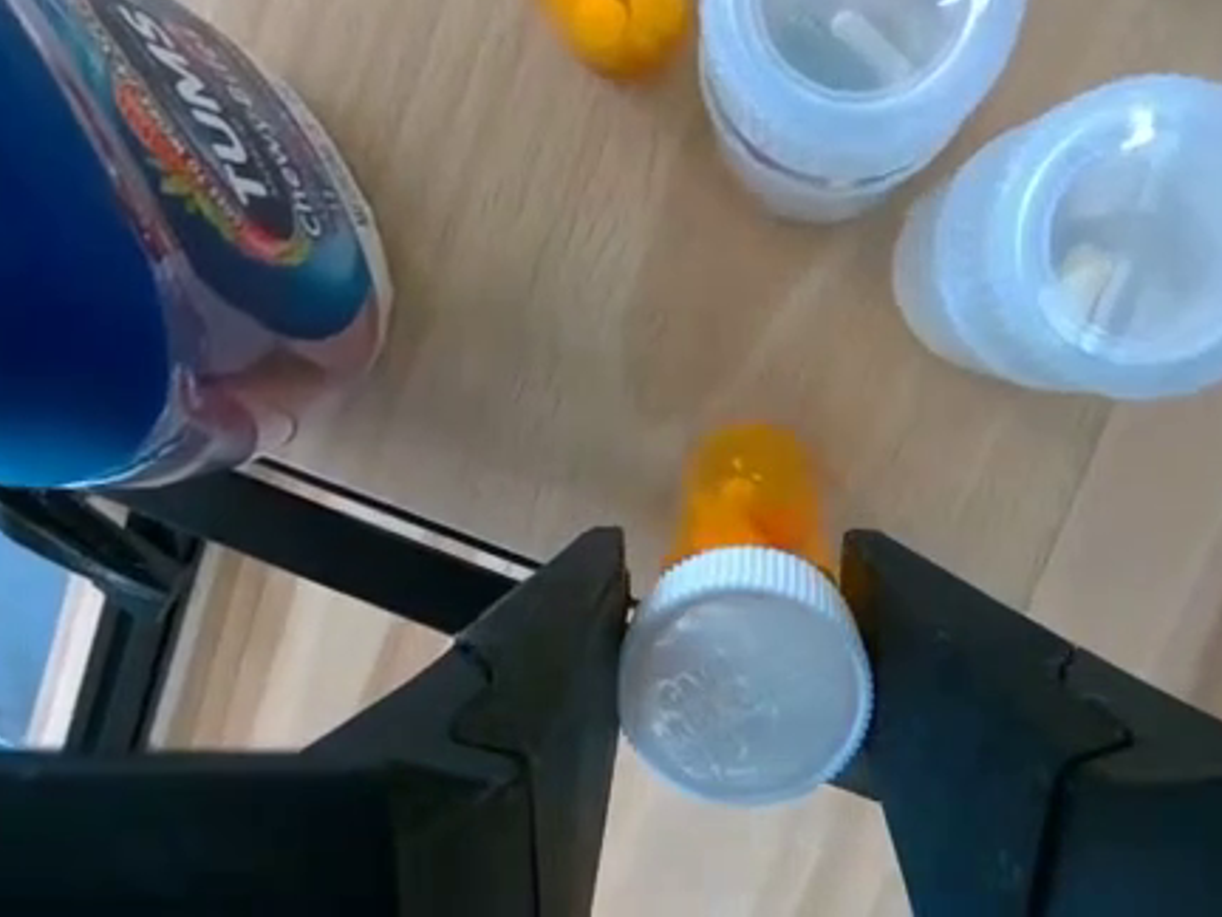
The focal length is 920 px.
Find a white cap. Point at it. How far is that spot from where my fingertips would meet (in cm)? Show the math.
Where the fingertips would meet: pixel (749, 575), depth ≈ 11.0 cm
White cap: pixel (745, 652), depth ≈ 8.6 cm
Forward = object depth − fingertip depth = 8.6 − 11.0 = -2.4 cm
Right of the fingertips ≈ -0.3 cm
Down from the fingertips ≈ 0.3 cm
Straight-line distance = √(forward² + right² + down²) = √((-2.4)² + (-0.3)² + 0.3²) = 2.4 cm
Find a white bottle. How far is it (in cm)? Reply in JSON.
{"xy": [858, 128], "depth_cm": 9.6}
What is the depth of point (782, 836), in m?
0.316
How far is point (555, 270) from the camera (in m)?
0.154
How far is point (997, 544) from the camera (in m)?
0.152
